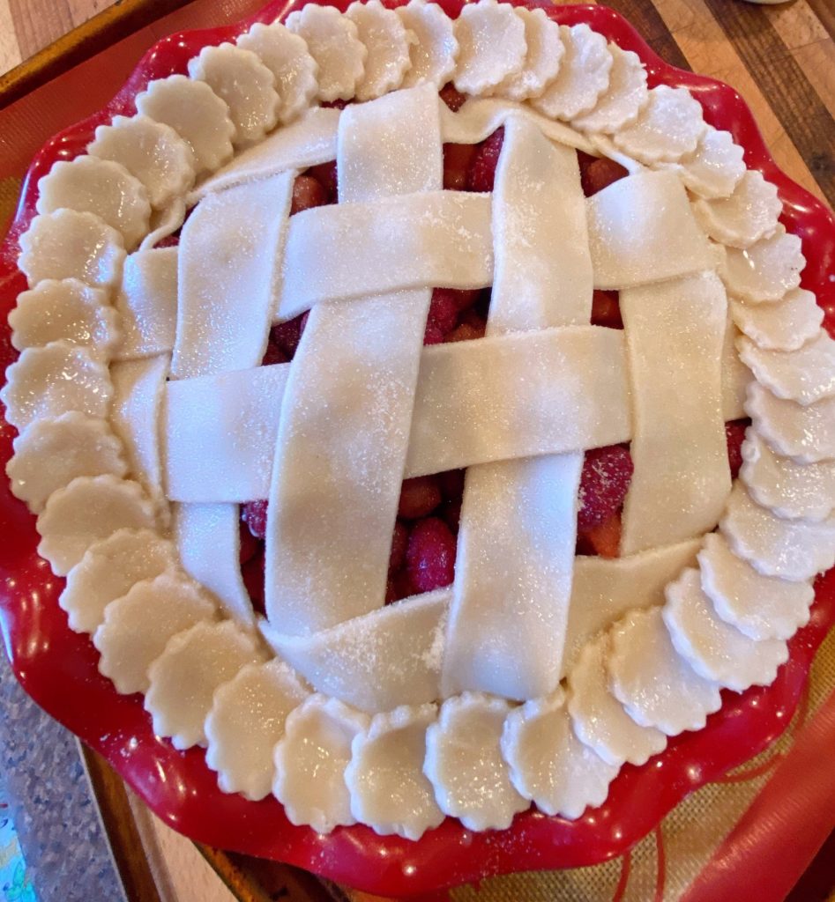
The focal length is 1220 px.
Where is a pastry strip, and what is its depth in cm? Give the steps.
Pixel: (355, 383)
Edges: (310, 632), (401, 95)
Apparent size = √((401 - 310)² + (632 - 95)²) = 545 px
Real size ≈ 17.4 cm
Depth = focal length · real size / apparent size = 1220 · 17.4 / 545 = 39.0 cm
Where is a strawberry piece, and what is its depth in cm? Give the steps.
Pixel: (603, 484)
Edges: (586, 529), (617, 445)
Apparent size = √((617 - 586)² + (529 - 445)²) = 90 px
Real size ≈ 2.9 cm
Depth = focal length · real size / apparent size = 1220 · 2.9 / 90 = 39.3 cm
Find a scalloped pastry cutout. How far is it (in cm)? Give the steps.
Pixel: (251, 725)
Edges: (229, 792), (274, 659)
Apparent size = √((274 - 229)² + (792 - 659)²) = 140 px
Real size ≈ 4.6 cm
Depth = focal length · real size / apparent size = 1220 · 4.6 / 140 = 40.1 cm
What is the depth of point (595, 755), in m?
0.39
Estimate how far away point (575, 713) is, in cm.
39.3
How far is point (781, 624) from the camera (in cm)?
40.3
